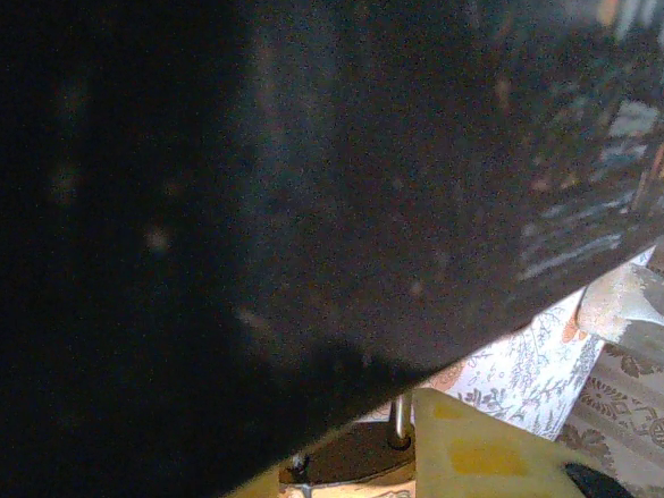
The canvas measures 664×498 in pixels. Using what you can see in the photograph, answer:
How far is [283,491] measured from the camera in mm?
77

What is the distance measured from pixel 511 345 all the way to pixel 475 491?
0.793 ft

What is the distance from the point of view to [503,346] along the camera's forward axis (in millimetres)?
270

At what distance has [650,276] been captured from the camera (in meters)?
0.319

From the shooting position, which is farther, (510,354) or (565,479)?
(510,354)

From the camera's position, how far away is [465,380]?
253 millimetres

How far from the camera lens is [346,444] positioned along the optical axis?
0.296ft

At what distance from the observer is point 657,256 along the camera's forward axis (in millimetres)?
479

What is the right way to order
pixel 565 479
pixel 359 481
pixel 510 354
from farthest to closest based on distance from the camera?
pixel 510 354, pixel 359 481, pixel 565 479

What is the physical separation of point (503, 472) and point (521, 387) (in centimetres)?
28.4

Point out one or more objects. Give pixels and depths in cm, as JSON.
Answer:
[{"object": "brass padlock", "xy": [345, 491], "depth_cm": 8.4}]

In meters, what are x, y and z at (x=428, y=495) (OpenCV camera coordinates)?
(0.014, 0.035, 0.061)

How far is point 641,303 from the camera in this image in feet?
1.016

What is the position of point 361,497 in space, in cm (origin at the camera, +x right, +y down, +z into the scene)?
(0.6, 4.8, 8.5)

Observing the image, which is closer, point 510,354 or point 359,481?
point 359,481

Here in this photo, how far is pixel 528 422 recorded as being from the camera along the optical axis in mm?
370

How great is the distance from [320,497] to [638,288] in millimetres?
325

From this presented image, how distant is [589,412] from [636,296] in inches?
9.60
